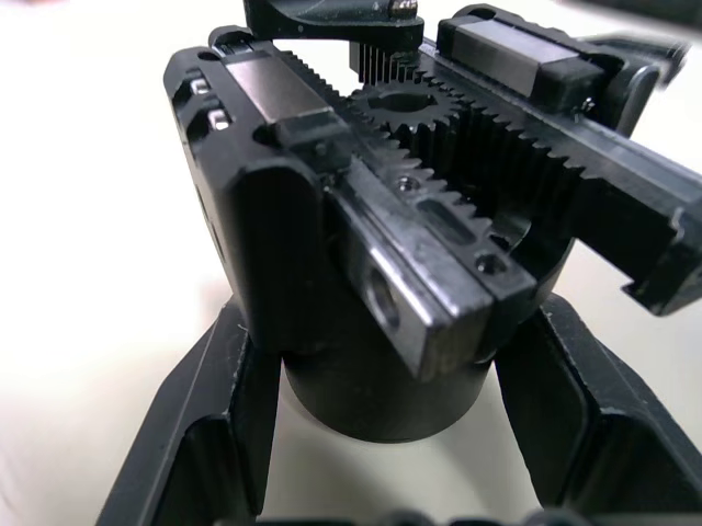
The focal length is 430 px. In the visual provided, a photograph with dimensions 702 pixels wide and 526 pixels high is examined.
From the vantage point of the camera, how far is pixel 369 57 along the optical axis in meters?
0.076

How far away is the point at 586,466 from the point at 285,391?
5.5 cm

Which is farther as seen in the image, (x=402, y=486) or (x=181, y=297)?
(x=181, y=297)

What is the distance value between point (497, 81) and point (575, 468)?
0.059 meters

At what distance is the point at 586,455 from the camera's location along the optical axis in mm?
60

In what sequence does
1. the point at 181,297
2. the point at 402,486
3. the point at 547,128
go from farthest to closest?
the point at 181,297
the point at 402,486
the point at 547,128

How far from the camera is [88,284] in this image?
121 millimetres

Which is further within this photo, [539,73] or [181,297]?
[181,297]

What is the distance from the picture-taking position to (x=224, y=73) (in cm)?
6.4

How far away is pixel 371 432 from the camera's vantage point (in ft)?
0.281

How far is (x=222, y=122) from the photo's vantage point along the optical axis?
5.8 cm

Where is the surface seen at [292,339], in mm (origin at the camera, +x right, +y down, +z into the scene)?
(-8, 11, 63)

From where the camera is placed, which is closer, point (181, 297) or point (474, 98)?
point (474, 98)

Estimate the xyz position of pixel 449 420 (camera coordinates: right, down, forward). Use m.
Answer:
(0.020, 0.033, 0.088)

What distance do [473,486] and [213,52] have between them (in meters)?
0.092

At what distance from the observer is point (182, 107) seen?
2.48 inches

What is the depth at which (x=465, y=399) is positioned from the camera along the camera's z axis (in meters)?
0.082

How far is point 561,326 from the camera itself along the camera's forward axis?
0.222 ft

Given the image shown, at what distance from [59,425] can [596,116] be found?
0.386 feet

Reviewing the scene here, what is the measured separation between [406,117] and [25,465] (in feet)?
0.328

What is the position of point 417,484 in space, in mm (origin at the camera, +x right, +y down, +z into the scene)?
(13, 44, 85)

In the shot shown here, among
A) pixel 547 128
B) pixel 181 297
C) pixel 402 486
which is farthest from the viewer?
pixel 181 297

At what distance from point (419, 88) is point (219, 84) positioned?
0.030m
